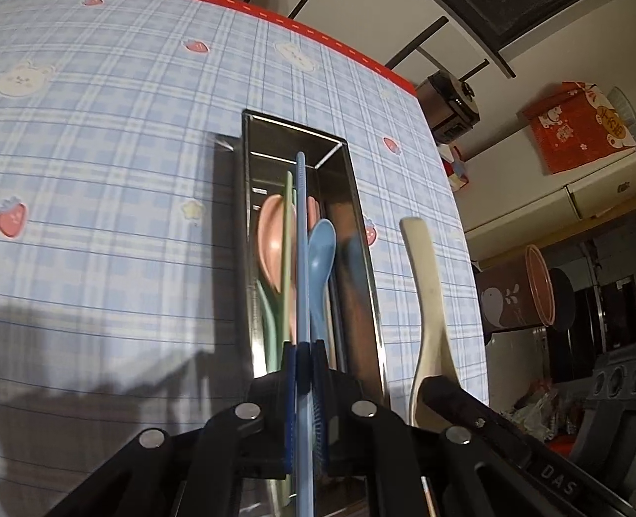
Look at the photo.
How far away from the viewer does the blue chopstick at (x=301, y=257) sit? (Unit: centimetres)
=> 14.5
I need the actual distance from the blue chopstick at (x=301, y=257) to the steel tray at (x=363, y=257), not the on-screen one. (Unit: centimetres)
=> 8.3
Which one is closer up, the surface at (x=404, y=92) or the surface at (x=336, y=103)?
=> surface at (x=336, y=103)
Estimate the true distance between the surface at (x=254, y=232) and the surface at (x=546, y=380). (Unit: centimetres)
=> 326.9
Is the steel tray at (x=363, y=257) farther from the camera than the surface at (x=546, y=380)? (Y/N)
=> N.
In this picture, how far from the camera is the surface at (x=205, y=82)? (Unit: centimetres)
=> 24.2
